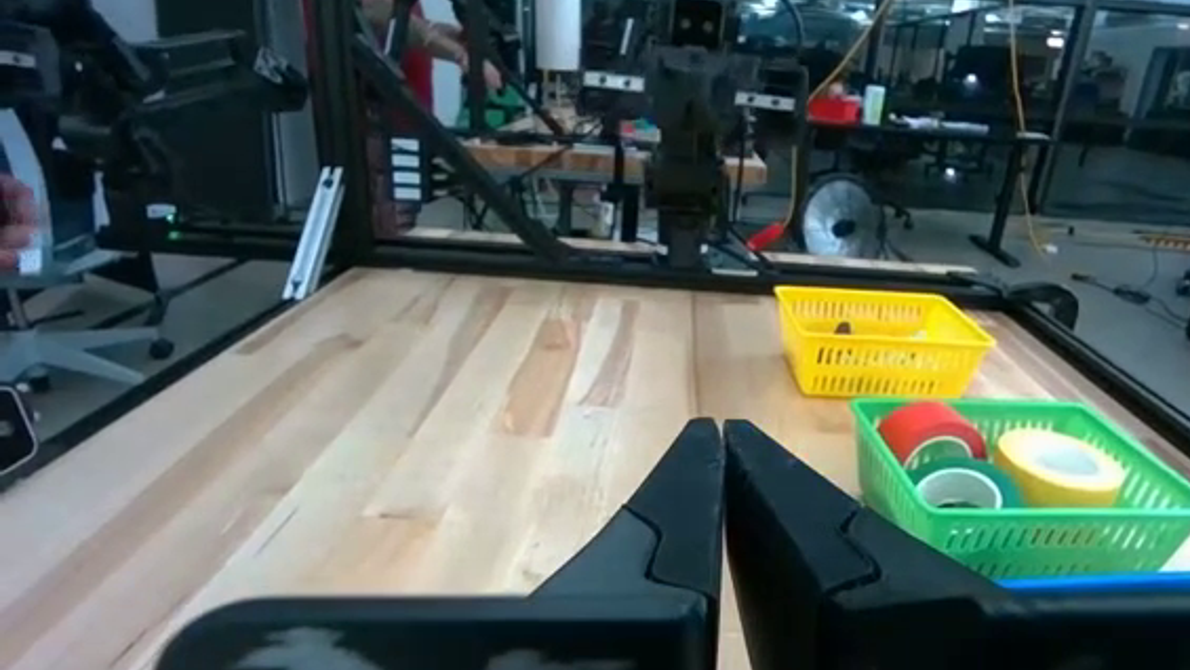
> If someone blew on the red roll at (923, 428) from the side facing the middle of the photo, which way would it drift in the image, left or right?
A) right B) left
A)
> If the camera pans right, does the red roll at (923, 428) leave the frame later or earlier than whatever is at the centre right now?
A) earlier B) later
B)
